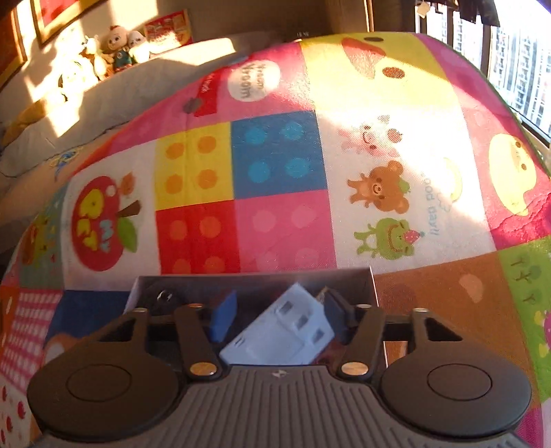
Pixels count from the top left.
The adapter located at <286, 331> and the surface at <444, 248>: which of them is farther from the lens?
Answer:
the surface at <444, 248>
